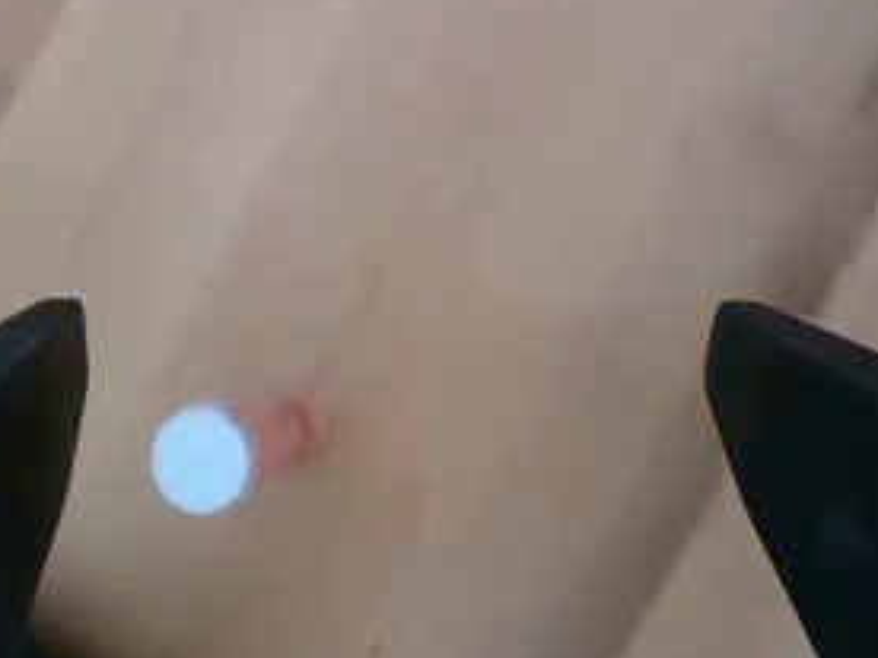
Which side of the frame should the arm head for if it wants to avoid the white cap seen at (202, 459): right or left?
Answer:
right
If this photo were flipped left to right, which half would the white cap seen at (202, 459) appear in, left or right?
Answer:
right
